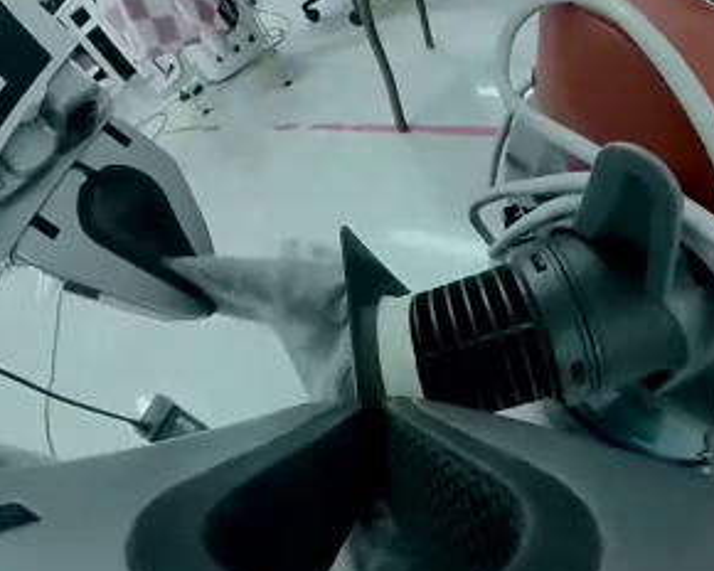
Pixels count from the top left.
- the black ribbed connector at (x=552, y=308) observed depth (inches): 4.2
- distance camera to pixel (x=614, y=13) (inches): 3.1
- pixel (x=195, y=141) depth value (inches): 43.8
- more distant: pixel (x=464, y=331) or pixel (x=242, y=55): pixel (x=242, y=55)
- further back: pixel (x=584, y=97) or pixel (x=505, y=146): pixel (x=505, y=146)
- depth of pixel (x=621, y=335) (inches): 3.9
